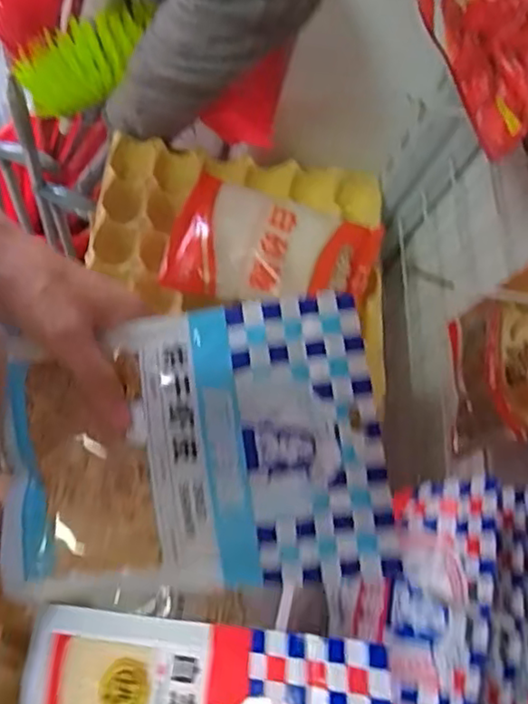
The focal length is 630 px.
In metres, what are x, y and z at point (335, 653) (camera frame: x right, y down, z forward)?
(0.028, 0.131, 0.313)

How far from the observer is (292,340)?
0.363m

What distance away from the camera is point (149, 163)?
2.097 feet

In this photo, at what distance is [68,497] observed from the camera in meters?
0.352

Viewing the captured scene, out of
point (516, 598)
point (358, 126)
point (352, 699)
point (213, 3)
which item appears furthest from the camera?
point (358, 126)

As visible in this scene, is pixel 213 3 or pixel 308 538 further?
pixel 213 3

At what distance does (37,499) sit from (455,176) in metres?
0.510

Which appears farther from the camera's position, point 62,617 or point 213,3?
point 213,3

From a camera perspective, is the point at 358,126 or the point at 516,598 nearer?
the point at 516,598

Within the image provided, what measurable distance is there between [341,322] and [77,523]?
0.185 metres

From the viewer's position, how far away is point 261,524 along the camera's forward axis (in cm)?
36.2

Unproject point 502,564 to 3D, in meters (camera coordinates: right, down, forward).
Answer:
(0.112, 0.100, 0.353)

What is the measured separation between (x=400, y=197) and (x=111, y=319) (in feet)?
1.477

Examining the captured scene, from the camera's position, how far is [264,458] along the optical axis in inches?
14.17

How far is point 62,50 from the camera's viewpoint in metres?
0.643

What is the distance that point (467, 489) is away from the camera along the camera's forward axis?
370 millimetres

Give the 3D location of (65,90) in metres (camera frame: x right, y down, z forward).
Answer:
(-0.229, -0.303, 0.671)

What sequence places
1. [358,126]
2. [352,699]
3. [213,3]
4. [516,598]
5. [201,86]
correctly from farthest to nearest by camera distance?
1. [358,126]
2. [201,86]
3. [213,3]
4. [516,598]
5. [352,699]

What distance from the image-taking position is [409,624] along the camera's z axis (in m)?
0.357

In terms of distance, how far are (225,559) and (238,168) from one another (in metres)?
0.431

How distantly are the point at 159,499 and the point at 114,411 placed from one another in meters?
0.054

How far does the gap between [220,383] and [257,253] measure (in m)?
0.262

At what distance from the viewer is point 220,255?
0.608 meters
